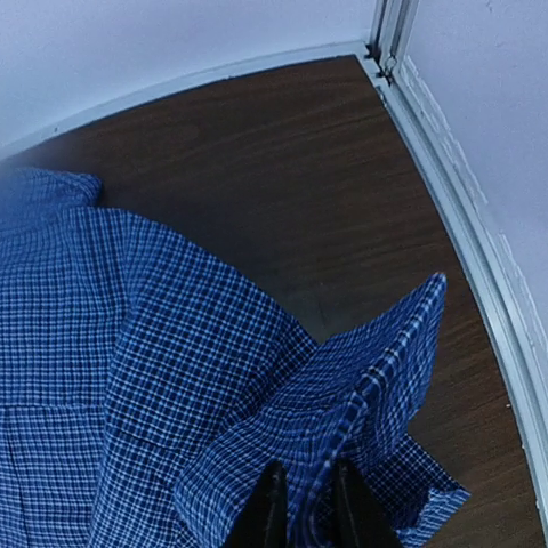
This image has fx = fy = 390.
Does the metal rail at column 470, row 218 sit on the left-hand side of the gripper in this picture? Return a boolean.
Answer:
False
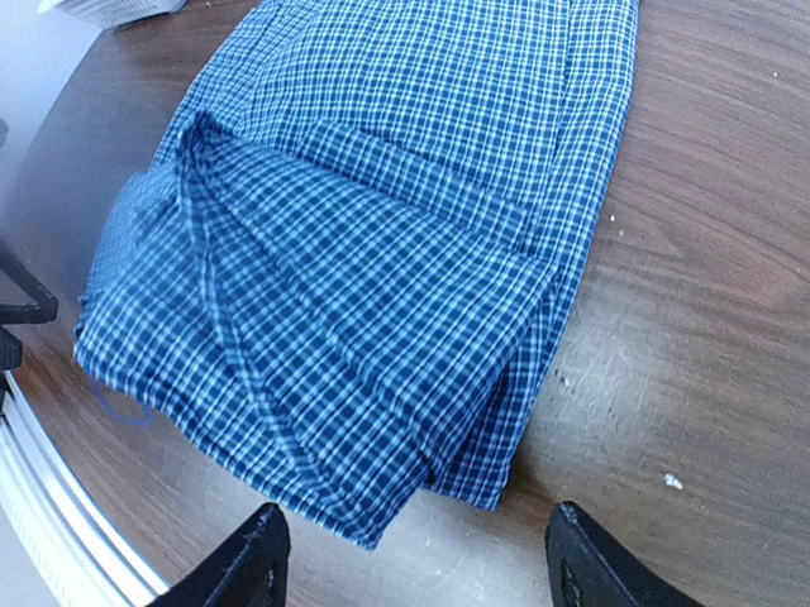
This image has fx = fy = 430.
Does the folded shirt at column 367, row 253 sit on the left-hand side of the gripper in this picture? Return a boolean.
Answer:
True
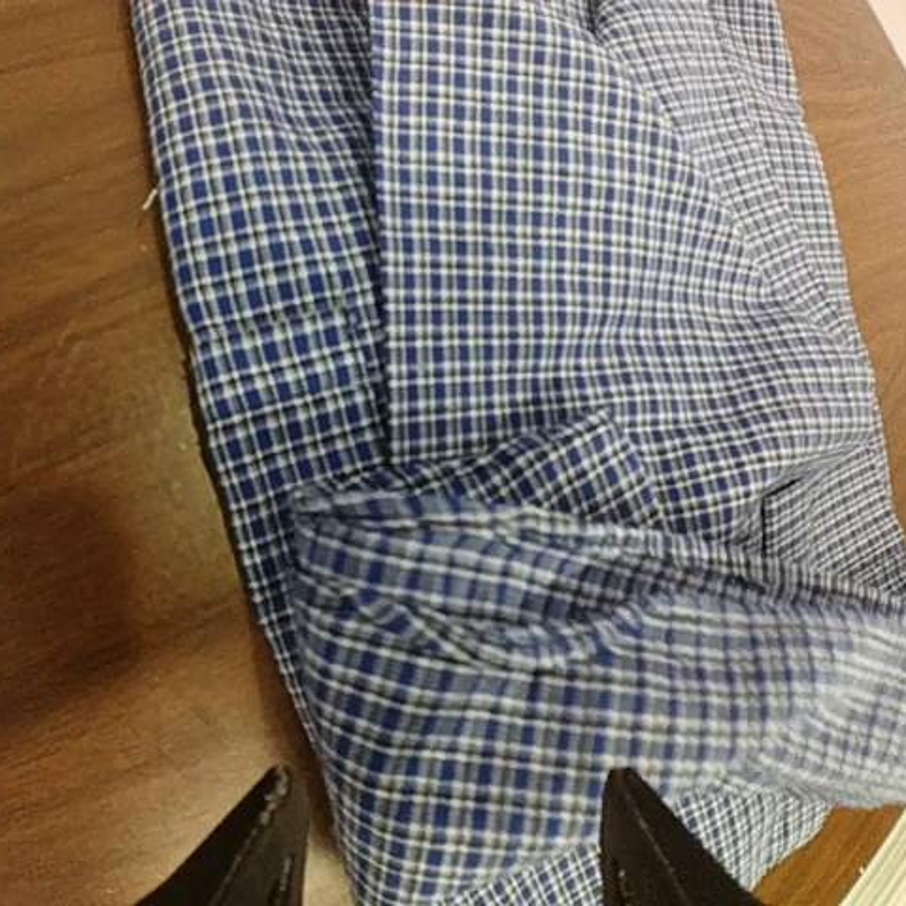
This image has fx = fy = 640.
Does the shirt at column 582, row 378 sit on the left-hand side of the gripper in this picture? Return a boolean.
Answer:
False
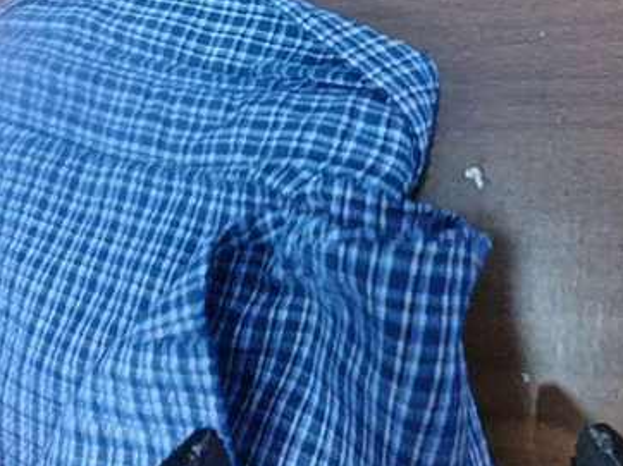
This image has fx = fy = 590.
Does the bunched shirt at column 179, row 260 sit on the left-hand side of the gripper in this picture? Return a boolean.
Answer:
True
